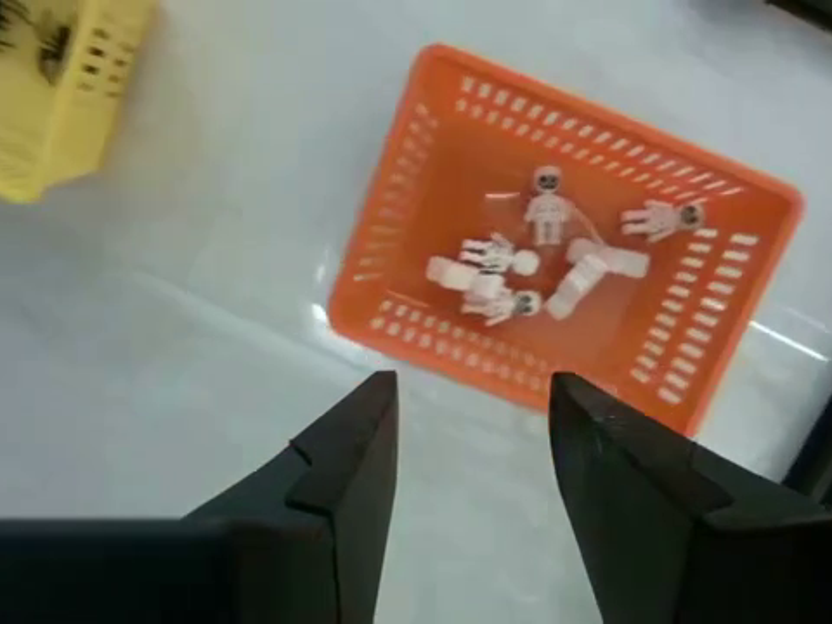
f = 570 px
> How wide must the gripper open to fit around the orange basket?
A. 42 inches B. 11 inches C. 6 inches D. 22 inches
C.
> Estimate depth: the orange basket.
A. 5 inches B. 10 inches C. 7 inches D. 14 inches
B.
